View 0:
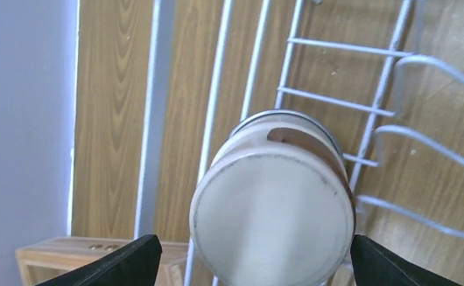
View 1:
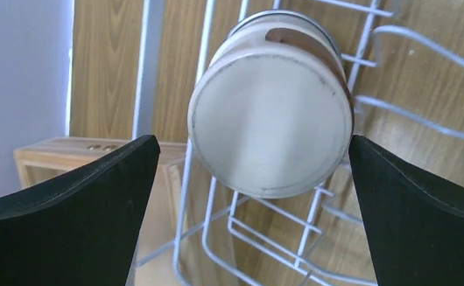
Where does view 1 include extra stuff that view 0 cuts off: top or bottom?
Bottom.
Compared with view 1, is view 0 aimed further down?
No.
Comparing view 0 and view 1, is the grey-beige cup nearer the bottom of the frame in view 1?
No.
